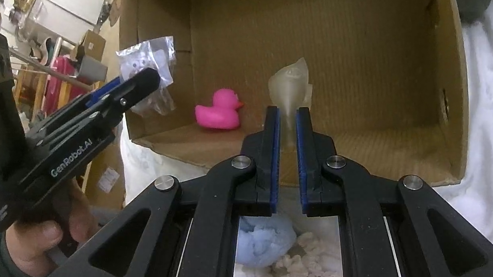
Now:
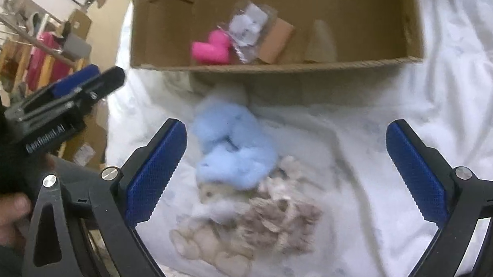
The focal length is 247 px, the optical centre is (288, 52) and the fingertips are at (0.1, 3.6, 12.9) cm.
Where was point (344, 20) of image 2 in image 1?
[366, 78]
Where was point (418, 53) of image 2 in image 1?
[459, 159]
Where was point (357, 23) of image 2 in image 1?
[381, 83]
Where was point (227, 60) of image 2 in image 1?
[236, 125]
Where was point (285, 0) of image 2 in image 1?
[295, 51]
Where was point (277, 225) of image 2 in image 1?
out of view
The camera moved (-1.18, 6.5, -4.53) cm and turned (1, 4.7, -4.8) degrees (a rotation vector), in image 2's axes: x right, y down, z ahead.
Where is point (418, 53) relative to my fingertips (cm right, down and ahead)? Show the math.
Same point in image 1: (459, 159)
Lens distortion: too large to triangulate
Estimated depth ≈ 14.1 cm
Right of the camera ≈ 8.3 cm
Down from the camera ≈ 0.0 cm
From the fingertips = (right, down, depth) - fingertips = (8.3, 0.0, 14.1) - (0.1, 3.6, 12.9) = (8.2, -3.6, 1.2) cm
Between the fingers? no
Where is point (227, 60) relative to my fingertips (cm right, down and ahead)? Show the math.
Same point in image 1: (236, 125)
Lens distortion: small
With the camera's turn undone = (236, 125) rotated by (-1, -4.7, 4.8) degrees = (208, 126)
Shift in y = 126 - 60 = 66 px
Pixels from centre = 126 - 52 = 74 px
Depth = (focal length × move down - pixels from centre × move ahead) / shift = (247 × 6.5 - 74 × (-4.53)) / 66 = (1605.5 - (-335.22)) / 66 = 1940.72 / 66 = 29.4 cm
Right of the camera = (x - centre x) × depth / focal length = (227 - 288) × 29.4 / 247 = -7.3 cm
Down from the camera = (y - centre y) × depth / focal length = (60 - 52) × 29.4 / 247 = 1.0 cm
From the fingertips = (right, down, depth) - fingertips = (-7.3, 1.0, 29.4) - (0.1, 3.6, 12.9) = (-7.4, -2.6, 16.5) cm
Between the fingers? no
